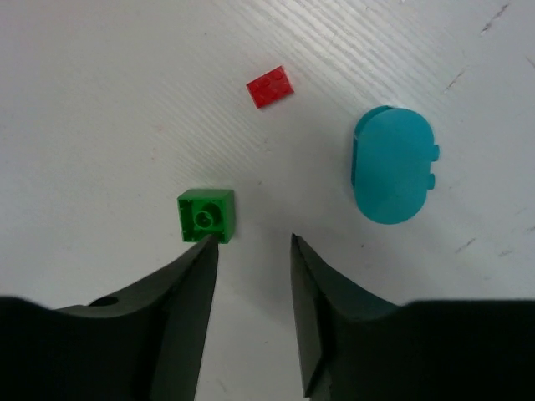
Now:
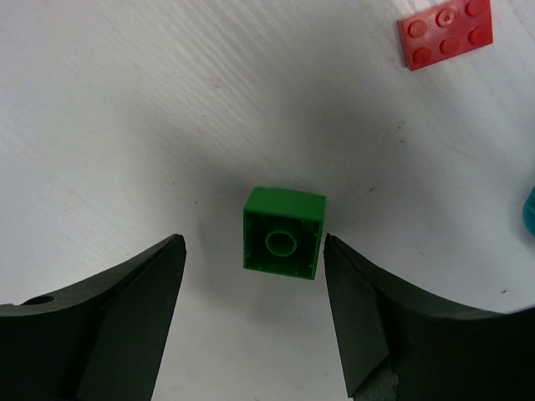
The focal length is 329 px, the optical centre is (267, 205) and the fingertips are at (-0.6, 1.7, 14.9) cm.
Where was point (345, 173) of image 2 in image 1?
[241, 173]
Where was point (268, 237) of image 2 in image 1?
[195, 216]
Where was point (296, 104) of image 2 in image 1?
[206, 135]
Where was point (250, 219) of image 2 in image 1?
[183, 205]
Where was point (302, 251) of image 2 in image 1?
[217, 224]
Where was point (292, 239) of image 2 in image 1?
[209, 214]
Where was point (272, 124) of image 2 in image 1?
[194, 149]
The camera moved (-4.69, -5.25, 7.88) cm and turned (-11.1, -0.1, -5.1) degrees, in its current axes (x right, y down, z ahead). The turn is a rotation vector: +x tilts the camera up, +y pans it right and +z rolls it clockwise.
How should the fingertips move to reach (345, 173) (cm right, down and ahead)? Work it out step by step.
Match in image 1: (241, 173)
Lens distortion: small
Without the rotation = (241, 173) rotated by (11.1, 0.1, 5.1) degrees = (247, 104)
Shift in x = 247 - 345 = -98 px
Pixels from centre = 247 - 267 = -20 px
Depth = (focal length * move right - pixels from centre * move ahead) / shift = (329 * (-4.69) - (-20) * 7.88) / (-98) = (-1543.01 - (-157.6)) / (-98) = -1385.41 / (-98) = 14.1 cm
Right of the camera = (x - centre x) * depth / focal length = (345 - 267) * 14.1 / 329 = 3.3 cm
Down from the camera = (y - centre y) * depth / focal length = (173 - 205) * 14.1 / 329 = -1.4 cm
Offset = (right, down, depth) - fingertips = (3.3, -1.4, 14.1) - (-0.6, 1.7, 14.9) = (3.9, -3.1, -0.8) cm
Is that point where the fingertips would close? no
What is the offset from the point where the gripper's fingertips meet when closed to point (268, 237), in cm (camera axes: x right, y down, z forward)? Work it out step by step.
Match in image 1: (195, 216)
Lens distortion: small
Without the rotation = (195, 216) rotated by (11.1, 0.1, 5.1) degrees = (197, 145)
Shift in y = 145 - 237 = -92 px
Pixels from centre = 145 - 205 = -60 px
Depth = (focal length * move down - pixels from centre * move ahead) / shift = (329 * (-5.25) - (-60) * 7.88) / (-92) = (-1727.25 - (-472.8)) / (-92) = -1254.45 / (-92) = 13.6 cm
Right of the camera = (x - centre x) * depth / focal length = (268 - 267) * 13.6 / 329 = 0.0 cm
Down from the camera = (y - centre y) * depth / focal length = (237 - 205) * 13.6 / 329 = 1.3 cm
Offset = (right, down, depth) - fingertips = (0.0, 1.3, 13.6) - (-0.6, 1.7, 14.9) = (0.6, -0.4, -1.3) cm
Is that point where the fingertips would close? maybe
